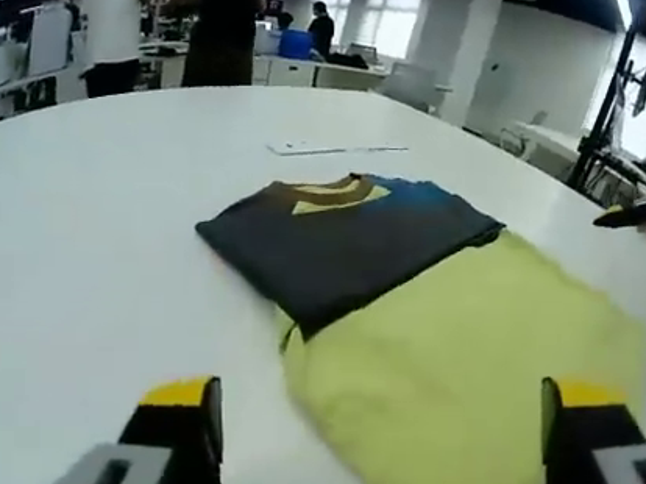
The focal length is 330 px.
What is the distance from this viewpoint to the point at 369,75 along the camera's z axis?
2.787 meters

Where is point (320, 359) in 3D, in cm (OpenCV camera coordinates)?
(-0.3, 7.3, 19.6)

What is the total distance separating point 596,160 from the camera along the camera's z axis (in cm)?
77.1

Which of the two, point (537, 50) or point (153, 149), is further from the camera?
point (537, 50)

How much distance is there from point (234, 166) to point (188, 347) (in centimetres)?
29.1

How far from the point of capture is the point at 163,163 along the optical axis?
0.406m

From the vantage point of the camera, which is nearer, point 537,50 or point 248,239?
point 248,239

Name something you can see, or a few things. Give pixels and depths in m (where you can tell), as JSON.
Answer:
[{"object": "table", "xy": [36, 267]}, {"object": "yellow template", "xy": [465, 377], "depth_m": 0.196}, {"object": "dark garment", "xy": [340, 247], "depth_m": 0.291}]

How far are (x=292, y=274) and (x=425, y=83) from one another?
3.044 m

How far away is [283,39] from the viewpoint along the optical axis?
236.8 centimetres

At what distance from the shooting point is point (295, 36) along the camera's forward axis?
2313 millimetres

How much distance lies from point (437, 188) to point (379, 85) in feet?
9.362

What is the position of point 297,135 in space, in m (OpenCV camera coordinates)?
(-0.051, -0.194, 0.581)

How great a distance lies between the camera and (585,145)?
800 mm

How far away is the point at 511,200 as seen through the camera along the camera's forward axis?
0.506 metres

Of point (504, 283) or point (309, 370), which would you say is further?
point (504, 283)

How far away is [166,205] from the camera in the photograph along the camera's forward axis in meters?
0.323

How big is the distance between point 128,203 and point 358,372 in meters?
0.292
